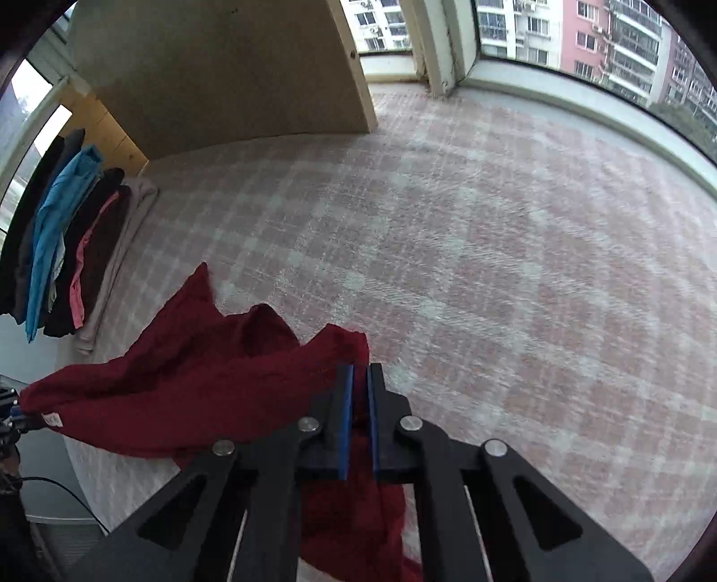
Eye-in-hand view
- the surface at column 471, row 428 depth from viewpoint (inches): 5.0
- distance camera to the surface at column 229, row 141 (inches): 11.3
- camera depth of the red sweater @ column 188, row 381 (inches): 6.8
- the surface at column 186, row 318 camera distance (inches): 7.5
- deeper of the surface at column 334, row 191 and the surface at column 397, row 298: surface at column 334, row 191
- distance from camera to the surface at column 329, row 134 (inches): 9.4
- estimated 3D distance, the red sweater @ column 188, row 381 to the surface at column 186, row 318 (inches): 2.0
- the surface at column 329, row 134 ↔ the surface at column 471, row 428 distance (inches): 10.7
